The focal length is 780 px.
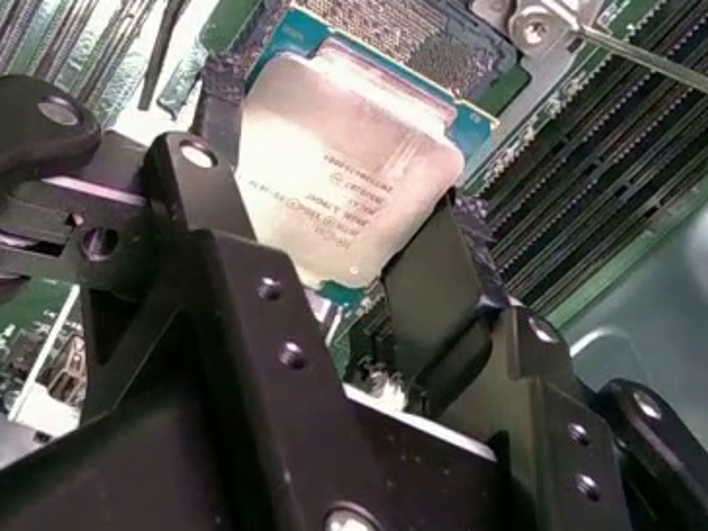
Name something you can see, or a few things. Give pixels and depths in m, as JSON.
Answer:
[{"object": "thin locking lever", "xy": [701, 82], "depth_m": 0.130}, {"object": "cpu", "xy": [360, 160], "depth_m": 0.144}]

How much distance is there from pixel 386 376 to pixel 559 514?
0.12 metres

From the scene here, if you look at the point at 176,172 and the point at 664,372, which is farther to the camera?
the point at 664,372

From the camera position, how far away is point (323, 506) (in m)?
0.06

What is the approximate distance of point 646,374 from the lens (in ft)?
0.62

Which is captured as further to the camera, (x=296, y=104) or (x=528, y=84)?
(x=528, y=84)

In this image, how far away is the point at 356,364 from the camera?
0.665 ft

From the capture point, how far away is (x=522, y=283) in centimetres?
20.4

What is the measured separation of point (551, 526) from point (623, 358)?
126 millimetres

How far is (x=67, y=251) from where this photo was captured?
100 millimetres

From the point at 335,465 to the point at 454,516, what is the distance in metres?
0.02

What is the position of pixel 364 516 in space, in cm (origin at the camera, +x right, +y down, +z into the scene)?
(0.1, 2.1, 6.6)

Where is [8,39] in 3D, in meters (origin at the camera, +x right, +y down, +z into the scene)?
(-0.073, -0.048, 0.154)

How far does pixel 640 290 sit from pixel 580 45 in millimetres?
69

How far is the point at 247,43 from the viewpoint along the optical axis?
15.8cm

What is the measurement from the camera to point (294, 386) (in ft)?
0.24

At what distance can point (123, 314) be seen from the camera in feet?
0.35

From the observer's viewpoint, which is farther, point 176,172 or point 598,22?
point 598,22
